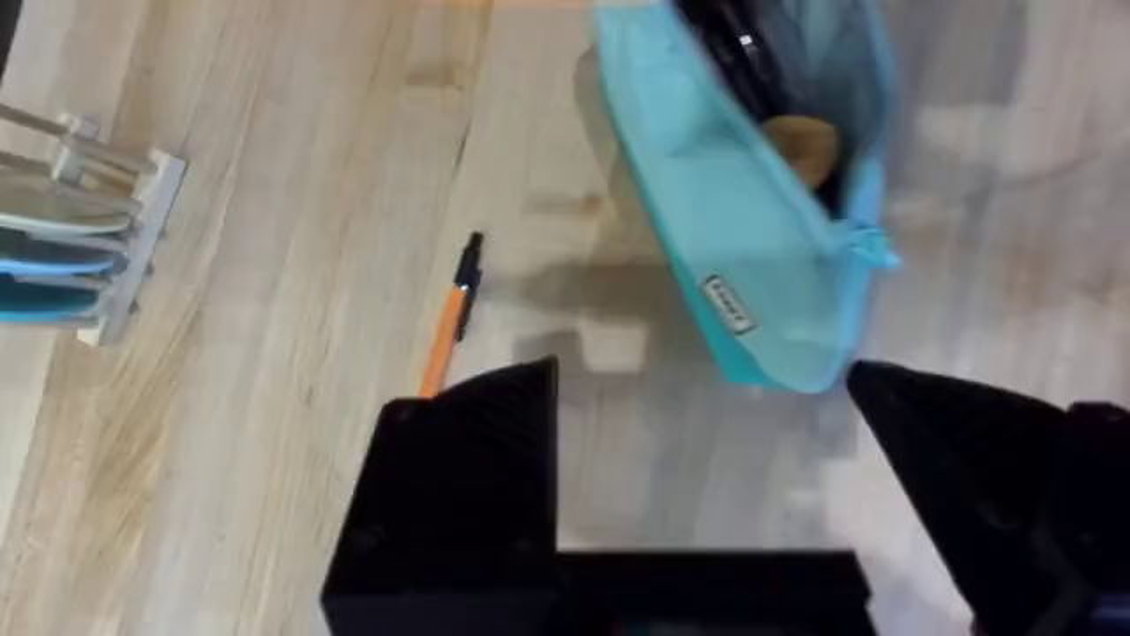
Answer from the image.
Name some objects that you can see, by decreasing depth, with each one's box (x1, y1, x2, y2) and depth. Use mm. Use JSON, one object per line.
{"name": "white dish rack", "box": [0, 104, 187, 346], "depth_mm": 391}
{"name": "orange pen", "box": [418, 231, 484, 398], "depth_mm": 371}
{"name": "blue plate", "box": [0, 276, 97, 323], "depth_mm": 344}
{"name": "blue plate", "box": [0, 228, 117, 276], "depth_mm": 330}
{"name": "beige plate", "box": [0, 180, 131, 235], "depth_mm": 323}
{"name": "turquoise pencil case", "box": [593, 0, 899, 392], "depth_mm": 295}

